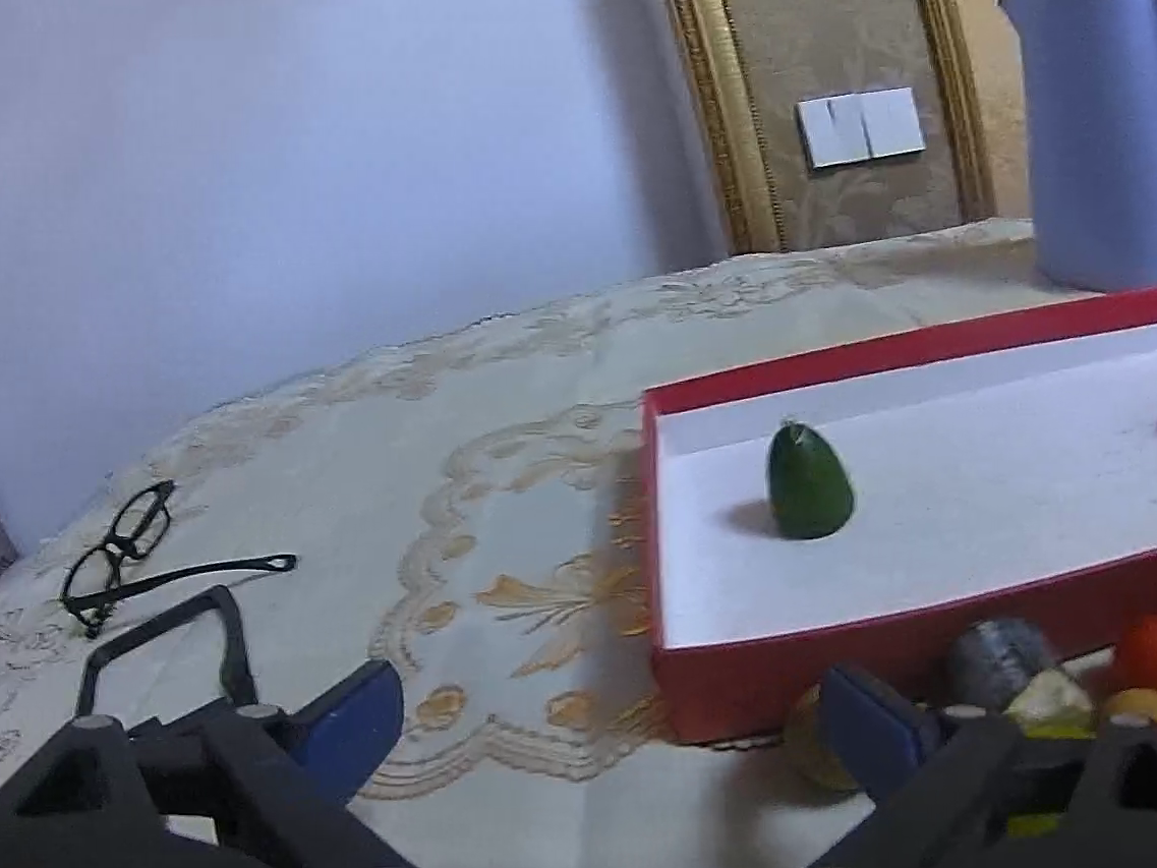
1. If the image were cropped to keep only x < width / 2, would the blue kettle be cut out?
yes
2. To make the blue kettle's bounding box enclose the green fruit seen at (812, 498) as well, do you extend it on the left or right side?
left
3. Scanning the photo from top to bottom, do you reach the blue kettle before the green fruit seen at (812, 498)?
yes
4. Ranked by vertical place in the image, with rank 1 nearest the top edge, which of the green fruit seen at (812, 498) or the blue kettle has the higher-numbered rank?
the green fruit
